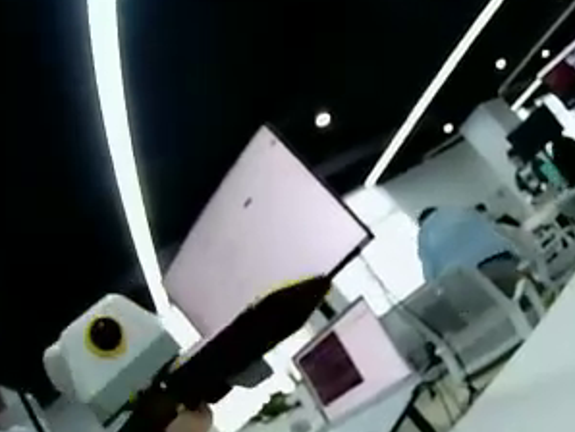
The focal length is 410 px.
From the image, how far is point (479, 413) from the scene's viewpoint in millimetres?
670

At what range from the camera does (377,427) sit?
0.751 metres

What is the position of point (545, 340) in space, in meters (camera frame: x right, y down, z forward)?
(0.569, 0.260, 0.745)

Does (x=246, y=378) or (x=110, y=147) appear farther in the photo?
(x=110, y=147)

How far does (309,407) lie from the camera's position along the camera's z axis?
89.13 inches

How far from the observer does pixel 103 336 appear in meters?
0.232

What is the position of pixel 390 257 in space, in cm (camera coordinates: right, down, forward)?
(135.5, 53.5, 524.0)

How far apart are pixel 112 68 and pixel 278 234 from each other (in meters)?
1.316

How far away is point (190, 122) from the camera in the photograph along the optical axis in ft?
10.231

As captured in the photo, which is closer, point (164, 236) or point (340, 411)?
point (340, 411)

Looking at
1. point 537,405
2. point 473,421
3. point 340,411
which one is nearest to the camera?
point 537,405

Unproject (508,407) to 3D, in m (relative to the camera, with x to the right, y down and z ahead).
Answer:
(0.396, 0.339, 0.598)

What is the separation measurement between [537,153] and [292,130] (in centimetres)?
243.6

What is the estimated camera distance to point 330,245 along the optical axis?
2.840ft

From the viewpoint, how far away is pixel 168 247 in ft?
13.662

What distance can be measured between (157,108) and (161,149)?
0.421 m

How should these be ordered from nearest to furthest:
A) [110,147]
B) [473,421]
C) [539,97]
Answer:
[473,421], [110,147], [539,97]

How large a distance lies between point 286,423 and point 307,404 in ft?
0.601

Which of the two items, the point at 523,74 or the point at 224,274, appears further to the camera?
the point at 523,74

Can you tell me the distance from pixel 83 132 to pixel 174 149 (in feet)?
2.923

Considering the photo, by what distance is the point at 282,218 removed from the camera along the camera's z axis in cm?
91.8

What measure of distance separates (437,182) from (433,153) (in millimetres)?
479

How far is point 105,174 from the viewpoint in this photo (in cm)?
287.8
